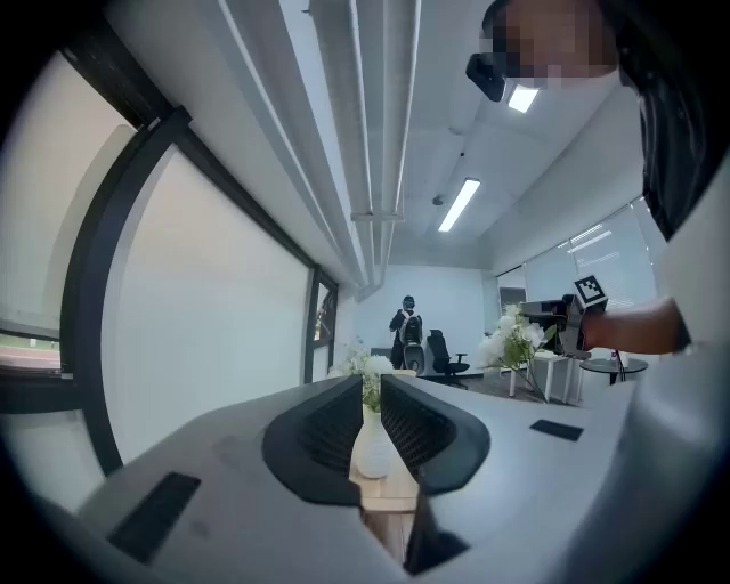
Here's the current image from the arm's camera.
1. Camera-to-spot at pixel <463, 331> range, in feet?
About 10.5ft.
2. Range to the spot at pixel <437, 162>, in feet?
About 6.1ft.
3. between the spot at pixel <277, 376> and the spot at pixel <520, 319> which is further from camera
The spot at pixel <277, 376>.
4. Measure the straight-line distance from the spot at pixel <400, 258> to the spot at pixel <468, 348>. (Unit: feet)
About 7.7ft.
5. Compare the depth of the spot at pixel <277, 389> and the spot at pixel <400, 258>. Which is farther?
The spot at pixel <400, 258>.
